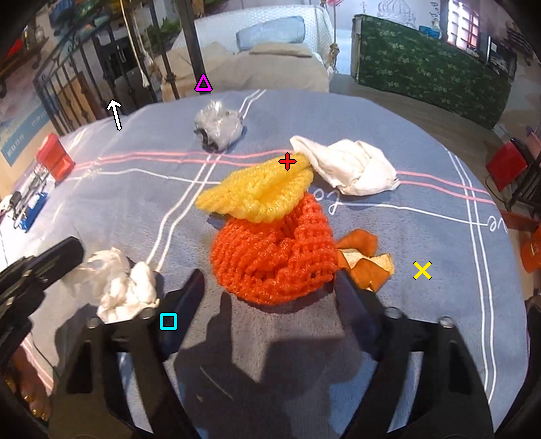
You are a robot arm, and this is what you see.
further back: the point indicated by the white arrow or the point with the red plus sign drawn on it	the point indicated by the white arrow
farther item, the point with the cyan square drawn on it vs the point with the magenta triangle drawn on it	the point with the magenta triangle drawn on it
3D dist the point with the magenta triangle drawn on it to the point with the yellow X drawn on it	741 mm
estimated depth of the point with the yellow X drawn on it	133 mm
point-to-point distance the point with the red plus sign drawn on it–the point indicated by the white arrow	1047 mm
